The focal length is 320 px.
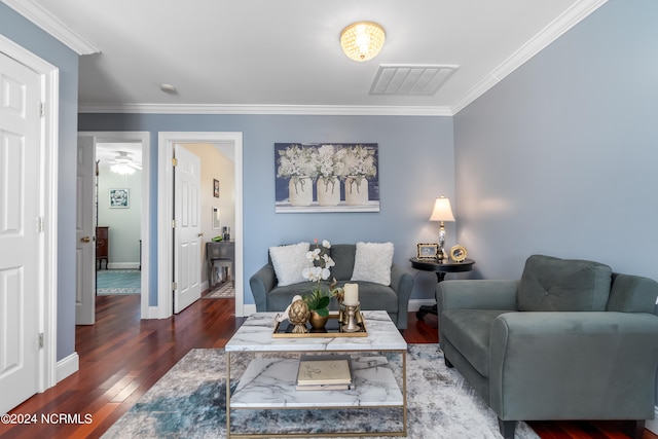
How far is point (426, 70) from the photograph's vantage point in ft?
9.16

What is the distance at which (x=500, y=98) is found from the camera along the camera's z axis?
9.34 feet

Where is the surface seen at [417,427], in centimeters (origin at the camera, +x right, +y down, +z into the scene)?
(46, 107, 163)

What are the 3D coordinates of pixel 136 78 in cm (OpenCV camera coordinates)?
(-179, -131, 294)

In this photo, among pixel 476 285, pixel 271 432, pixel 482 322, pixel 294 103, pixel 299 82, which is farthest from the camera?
pixel 294 103

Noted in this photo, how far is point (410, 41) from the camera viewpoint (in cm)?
235

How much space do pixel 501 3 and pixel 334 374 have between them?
95.2 inches

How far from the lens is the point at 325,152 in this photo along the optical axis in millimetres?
3699

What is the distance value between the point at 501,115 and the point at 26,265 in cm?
372

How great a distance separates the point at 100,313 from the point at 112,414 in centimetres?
258

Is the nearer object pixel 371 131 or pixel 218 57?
pixel 218 57

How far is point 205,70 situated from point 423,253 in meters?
2.82

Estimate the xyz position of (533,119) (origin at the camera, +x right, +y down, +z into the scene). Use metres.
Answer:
(1.57, -0.77, 2.43)

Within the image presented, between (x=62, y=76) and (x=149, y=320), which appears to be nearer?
(x=62, y=76)

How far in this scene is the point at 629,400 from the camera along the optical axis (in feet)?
4.91

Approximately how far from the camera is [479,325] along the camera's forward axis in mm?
1900

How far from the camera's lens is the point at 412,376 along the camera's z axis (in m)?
2.17

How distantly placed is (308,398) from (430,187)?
9.46ft

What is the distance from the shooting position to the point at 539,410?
1509mm

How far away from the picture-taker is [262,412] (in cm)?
177

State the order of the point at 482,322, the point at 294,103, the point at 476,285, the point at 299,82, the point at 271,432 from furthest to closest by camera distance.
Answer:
the point at 294,103, the point at 299,82, the point at 476,285, the point at 482,322, the point at 271,432

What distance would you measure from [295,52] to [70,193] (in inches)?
77.9

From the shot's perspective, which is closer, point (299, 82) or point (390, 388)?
point (390, 388)
